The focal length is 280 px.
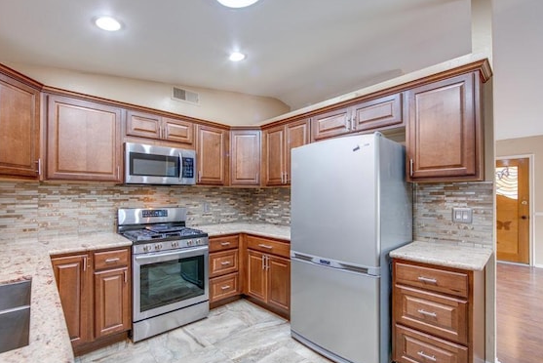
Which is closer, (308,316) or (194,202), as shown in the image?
(308,316)

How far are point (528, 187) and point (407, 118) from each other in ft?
14.8

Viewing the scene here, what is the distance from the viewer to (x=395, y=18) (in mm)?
2196

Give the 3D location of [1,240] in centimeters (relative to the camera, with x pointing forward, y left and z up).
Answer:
(218, 221, -48)

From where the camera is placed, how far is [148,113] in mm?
2805

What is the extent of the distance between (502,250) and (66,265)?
22.1 feet

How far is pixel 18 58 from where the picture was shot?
2.35 metres

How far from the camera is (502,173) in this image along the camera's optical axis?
5.34 metres

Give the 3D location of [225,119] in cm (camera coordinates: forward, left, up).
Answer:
(367, 61, 81)

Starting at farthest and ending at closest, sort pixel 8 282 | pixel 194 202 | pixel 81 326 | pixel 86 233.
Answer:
pixel 194 202
pixel 86 233
pixel 81 326
pixel 8 282

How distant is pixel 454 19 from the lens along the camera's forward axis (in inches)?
88.5

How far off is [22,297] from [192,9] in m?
2.00

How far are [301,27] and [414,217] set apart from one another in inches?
72.0

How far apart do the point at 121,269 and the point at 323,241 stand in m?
1.69

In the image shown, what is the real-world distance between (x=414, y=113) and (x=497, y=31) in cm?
122

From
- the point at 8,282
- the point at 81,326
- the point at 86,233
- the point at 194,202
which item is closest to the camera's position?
the point at 8,282

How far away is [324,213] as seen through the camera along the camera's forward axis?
7.16 ft

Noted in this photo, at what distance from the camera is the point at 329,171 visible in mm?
2164

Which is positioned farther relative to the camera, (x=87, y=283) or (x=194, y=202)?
(x=194, y=202)

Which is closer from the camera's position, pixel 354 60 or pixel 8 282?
pixel 8 282

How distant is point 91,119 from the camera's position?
2.46 m

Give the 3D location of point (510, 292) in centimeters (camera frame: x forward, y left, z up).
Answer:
(367, -314, -146)

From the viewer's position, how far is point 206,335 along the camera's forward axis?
243 centimetres
